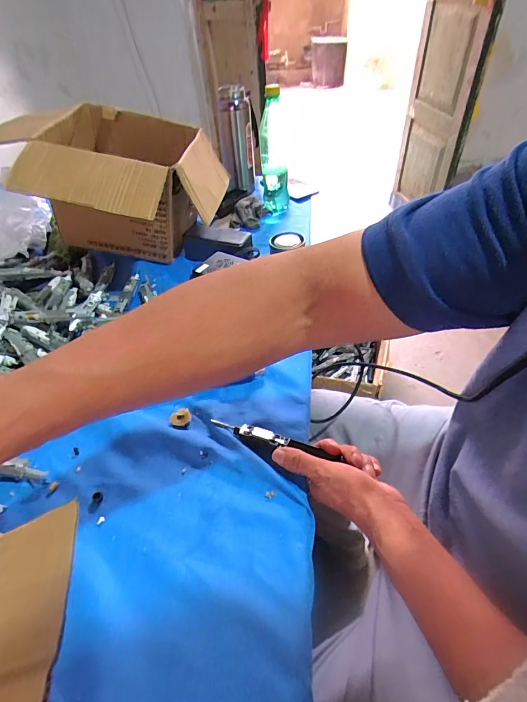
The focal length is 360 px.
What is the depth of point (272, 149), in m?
0.737
